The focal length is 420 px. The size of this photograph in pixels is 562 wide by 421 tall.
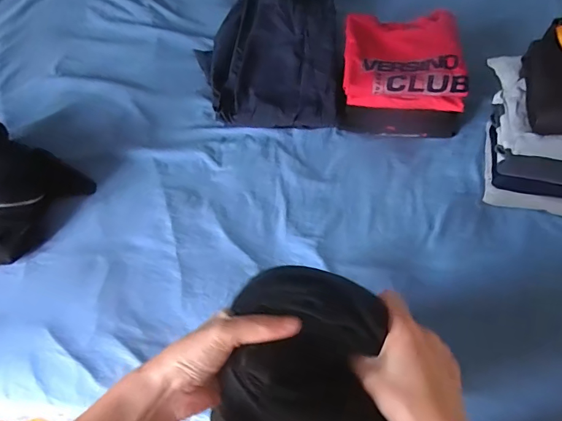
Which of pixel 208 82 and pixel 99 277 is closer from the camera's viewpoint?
pixel 99 277

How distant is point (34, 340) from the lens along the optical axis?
768 millimetres

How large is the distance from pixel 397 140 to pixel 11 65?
1.018m

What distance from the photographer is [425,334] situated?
1.093ft

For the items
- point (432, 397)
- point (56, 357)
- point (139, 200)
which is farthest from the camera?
point (139, 200)

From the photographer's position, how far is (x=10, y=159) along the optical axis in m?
0.853

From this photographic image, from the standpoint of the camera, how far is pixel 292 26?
1047 millimetres

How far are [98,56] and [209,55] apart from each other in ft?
1.013

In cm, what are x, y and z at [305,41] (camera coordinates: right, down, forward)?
(6.1, -42.3, 103.0)

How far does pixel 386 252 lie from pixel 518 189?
29.6 centimetres

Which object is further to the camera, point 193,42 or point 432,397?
point 193,42

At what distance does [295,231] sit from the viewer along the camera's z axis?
0.849m

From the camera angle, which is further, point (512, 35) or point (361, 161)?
point (512, 35)

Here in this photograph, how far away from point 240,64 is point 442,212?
592 millimetres

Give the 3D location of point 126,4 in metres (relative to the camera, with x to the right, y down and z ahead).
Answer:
(-0.457, -0.612, 1.245)

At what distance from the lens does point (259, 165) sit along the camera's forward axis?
933 mm

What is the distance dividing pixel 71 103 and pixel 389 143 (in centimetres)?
78.3

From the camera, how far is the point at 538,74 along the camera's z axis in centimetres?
68.3

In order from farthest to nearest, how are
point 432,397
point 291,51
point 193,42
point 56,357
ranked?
point 193,42
point 291,51
point 56,357
point 432,397

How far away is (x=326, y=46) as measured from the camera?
3.343 ft

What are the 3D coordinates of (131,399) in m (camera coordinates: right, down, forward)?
(-0.104, 0.132, 0.300)

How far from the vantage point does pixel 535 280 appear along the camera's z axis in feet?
2.522

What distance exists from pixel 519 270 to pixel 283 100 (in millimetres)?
610
